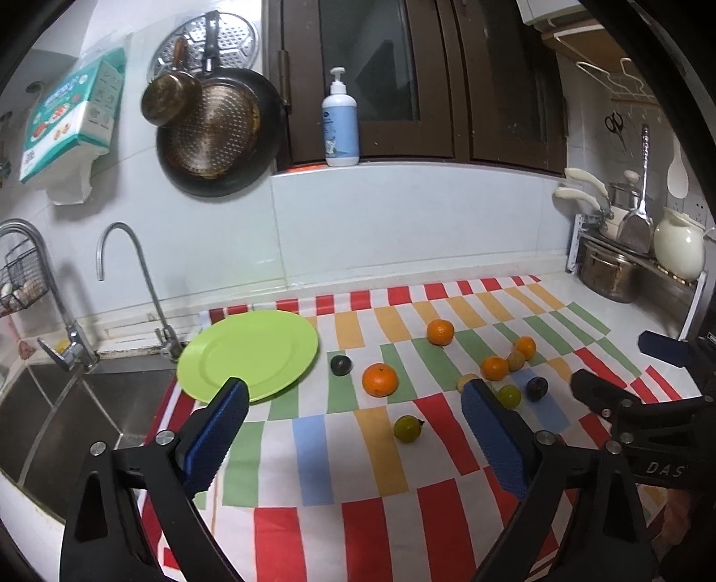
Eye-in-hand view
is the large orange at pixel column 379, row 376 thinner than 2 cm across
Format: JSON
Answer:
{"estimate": false}
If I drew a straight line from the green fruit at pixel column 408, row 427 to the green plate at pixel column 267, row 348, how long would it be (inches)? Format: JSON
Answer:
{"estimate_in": 9.8}
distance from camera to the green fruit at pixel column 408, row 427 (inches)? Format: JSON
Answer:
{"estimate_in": 9.7}
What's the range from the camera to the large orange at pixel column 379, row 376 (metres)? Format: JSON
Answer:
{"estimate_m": 0.303}
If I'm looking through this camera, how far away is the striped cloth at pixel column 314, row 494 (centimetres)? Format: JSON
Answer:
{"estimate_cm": 20.6}
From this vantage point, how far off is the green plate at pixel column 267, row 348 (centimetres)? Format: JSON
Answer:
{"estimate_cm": 40.2}
